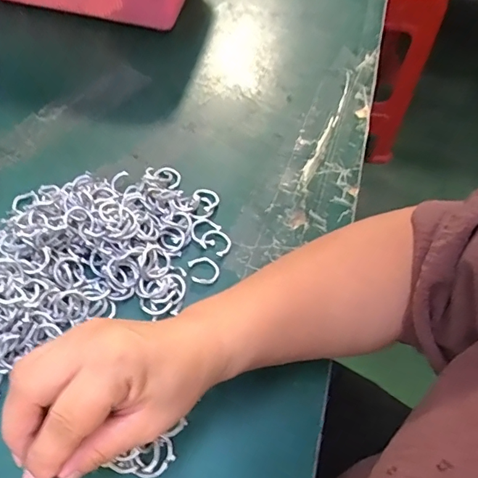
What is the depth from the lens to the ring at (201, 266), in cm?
37.4
